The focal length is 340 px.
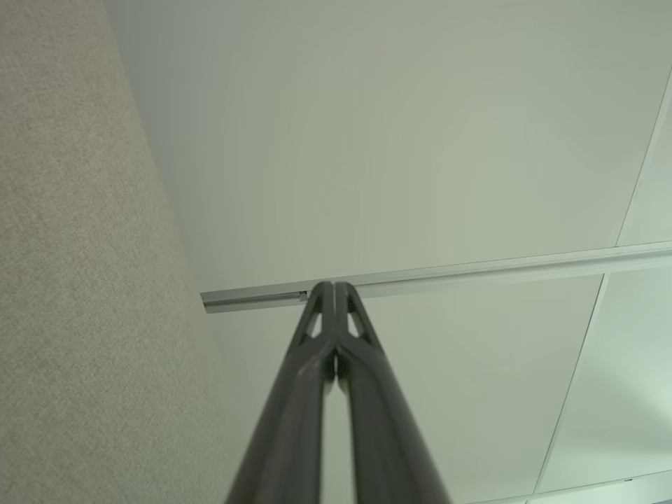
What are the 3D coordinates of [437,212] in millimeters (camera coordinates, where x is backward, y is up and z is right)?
(-749, 88, 226)

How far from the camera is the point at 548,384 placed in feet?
3.34

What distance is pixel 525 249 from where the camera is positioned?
0.80 metres

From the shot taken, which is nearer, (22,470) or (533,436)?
(22,470)

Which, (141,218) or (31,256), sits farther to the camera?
(141,218)

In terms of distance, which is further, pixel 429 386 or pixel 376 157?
pixel 429 386

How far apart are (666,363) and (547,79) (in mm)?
996

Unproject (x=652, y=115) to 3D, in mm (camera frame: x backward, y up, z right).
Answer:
(-675, 283, 655)

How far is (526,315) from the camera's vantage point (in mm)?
886

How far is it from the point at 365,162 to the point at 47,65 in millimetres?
536

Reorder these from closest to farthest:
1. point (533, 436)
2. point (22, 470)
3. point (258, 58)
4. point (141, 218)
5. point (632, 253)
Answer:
point (22, 470) → point (141, 218) → point (258, 58) → point (632, 253) → point (533, 436)

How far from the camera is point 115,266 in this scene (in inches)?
10.50

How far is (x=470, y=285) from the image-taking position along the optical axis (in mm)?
831

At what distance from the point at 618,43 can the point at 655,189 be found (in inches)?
13.13

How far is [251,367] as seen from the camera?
0.90m

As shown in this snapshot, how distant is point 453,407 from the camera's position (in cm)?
103.4

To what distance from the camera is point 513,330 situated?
908 millimetres

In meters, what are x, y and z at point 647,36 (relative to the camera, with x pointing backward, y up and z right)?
(-0.608, 0.405, 0.585)

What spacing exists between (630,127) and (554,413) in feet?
2.98

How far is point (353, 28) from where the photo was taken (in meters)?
0.60

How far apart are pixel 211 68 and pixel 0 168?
1.667 ft

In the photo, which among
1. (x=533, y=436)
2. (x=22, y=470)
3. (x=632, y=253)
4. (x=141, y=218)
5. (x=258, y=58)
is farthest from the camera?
(x=533, y=436)

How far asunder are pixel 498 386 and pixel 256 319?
74.7 centimetres
